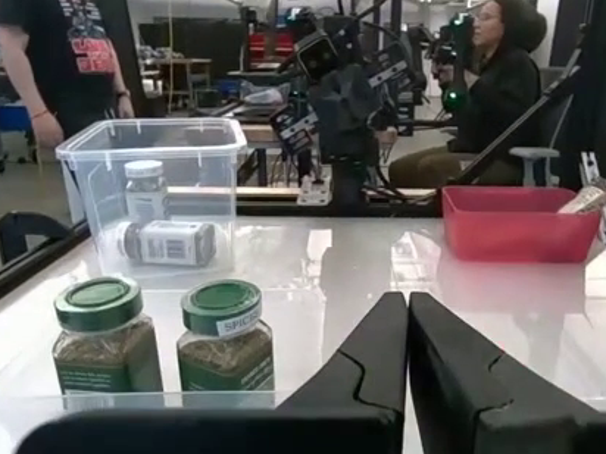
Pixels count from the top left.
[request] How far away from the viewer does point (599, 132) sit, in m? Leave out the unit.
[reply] 0.686
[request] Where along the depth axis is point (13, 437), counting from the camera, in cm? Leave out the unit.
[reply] 32.0
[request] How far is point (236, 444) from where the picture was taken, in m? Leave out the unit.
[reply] 0.036
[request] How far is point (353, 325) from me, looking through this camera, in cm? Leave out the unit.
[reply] 45.3
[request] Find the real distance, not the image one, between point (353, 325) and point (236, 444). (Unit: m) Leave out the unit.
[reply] 0.428
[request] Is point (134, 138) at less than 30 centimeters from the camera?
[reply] No.
